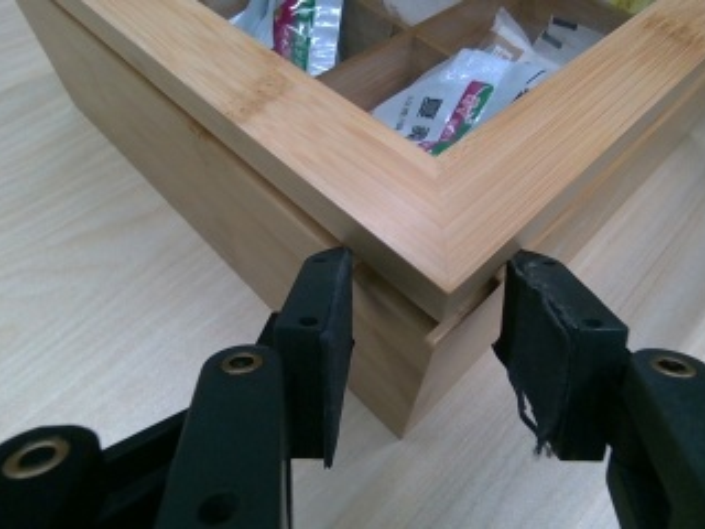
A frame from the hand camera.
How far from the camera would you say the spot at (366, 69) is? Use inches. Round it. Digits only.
6
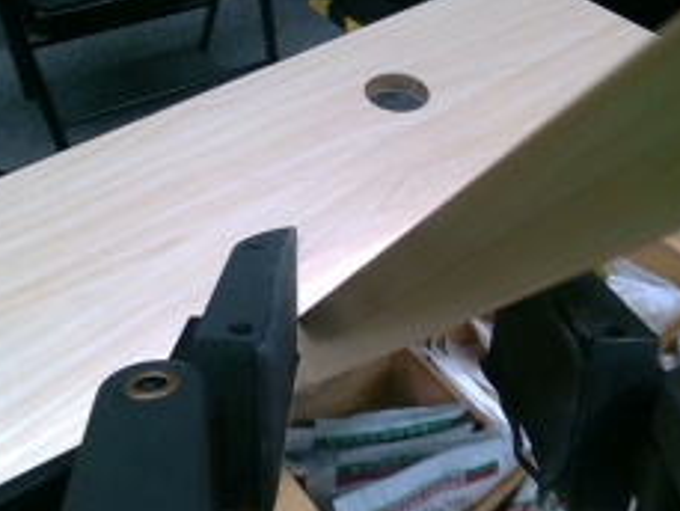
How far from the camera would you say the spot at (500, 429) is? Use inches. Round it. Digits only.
9
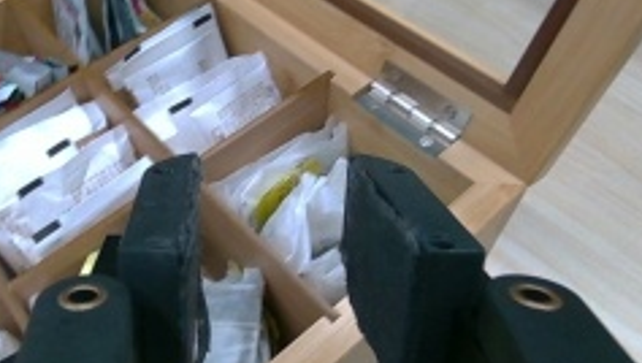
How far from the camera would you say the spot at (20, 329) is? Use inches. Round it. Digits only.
7
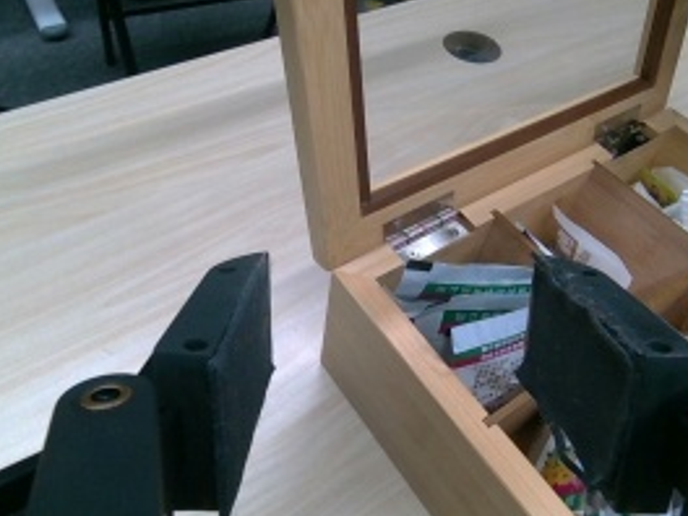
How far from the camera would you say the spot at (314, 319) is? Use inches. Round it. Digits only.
12
